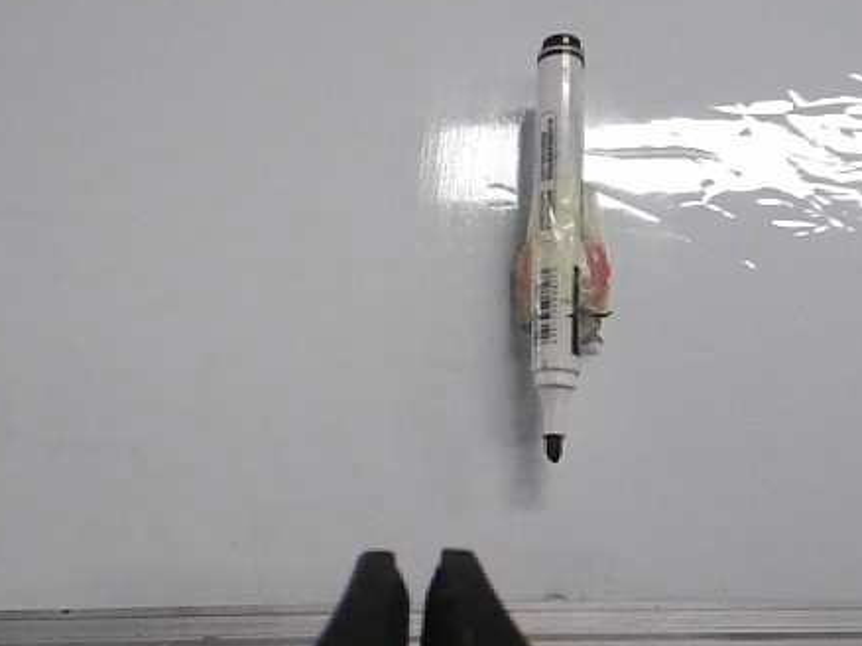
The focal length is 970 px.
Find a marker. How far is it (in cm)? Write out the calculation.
Pixel: (561, 266)
Edges: (562, 34), (562, 453)
Size in the image = 453 - 34 = 419 px
True size: about 13.3 cm
Distance from the camera = focal length * true size / size in the image = 970 * 13.3 / 419 = 30.8 cm
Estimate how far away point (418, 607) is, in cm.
25.6
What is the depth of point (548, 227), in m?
0.29
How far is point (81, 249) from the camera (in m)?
0.31
